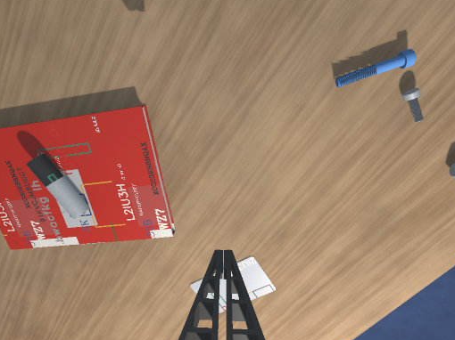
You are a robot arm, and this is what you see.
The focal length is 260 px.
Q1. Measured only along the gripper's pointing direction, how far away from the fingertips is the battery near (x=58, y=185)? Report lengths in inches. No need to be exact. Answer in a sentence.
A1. Depth-wise, along the approach, the battery near (x=58, y=185) lies in front of the fingers by 3 in.

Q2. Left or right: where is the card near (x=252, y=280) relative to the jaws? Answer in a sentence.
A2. To center on the card near (x=252, y=280), the arm must translate right.

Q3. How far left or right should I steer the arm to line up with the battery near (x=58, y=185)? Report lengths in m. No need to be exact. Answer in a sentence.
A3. I need to move sideways to line up with the battery near (x=58, y=185), and the move is 0.15 m to the left.

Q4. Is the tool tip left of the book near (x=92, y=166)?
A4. no

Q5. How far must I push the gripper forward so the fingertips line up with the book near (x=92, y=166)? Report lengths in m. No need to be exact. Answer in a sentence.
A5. Looking down the gripper's axis, the fingertips are behind the book near (x=92, y=166) by 0.10 m.

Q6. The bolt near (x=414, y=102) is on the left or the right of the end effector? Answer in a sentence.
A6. With the gripper as reference, the bolt near (x=414, y=102) sits to the right.

